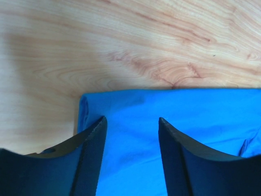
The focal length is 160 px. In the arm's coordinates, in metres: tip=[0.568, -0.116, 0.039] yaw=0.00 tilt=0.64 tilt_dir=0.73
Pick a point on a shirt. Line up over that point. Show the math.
Shirt: pixel (175, 115)
Spot straight below the gripper: (124, 113)
Error right in the image ≈ 0.071 m
Error up in the image ≈ -0.023 m
Image right, in the arm's axes = (cos(yaw), sin(yaw)) = (cos(0.00), sin(0.00)) = (1.000, 0.000)
Image up, in the arm's axes = (-sin(yaw), cos(yaw)) = (0.000, 1.000)
Move = error right * image right + error up * image up = 0.071 * (1.000, 0.000) + (-0.023) * (0.000, 1.000) = (0.071, -0.023) m
Target = tip + move = (0.568, -0.116) + (0.071, -0.023) = (0.639, -0.139) m
Distance to move = sqrt(0.071^2 + (-0.023)^2) = 0.075 m
Lined up before the move (within 0.02 m)? 0.075 >= 0.02, so no
